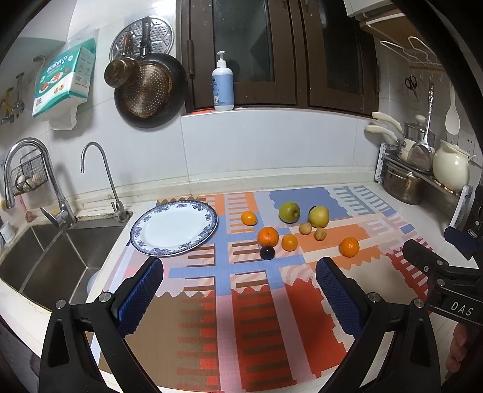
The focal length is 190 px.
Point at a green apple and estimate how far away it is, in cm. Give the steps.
Position in the image: (289, 212)
Edges: (289, 202), (289, 223)
Apparent size = 223 - 202 = 21 px
Real size ~ 4.7 cm
Distance = focal length * real size / apparent size = 190 * 4.7 / 21 = 42.5 cm
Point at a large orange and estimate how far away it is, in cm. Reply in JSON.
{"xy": [289, 240], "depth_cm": 33.3}
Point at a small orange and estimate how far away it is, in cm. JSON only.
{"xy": [349, 246], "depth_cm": 29.8}
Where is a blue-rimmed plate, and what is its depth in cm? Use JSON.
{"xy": [171, 228], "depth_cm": 41.8}
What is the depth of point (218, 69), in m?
0.412
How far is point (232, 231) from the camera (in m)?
0.406
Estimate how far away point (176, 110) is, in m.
0.435
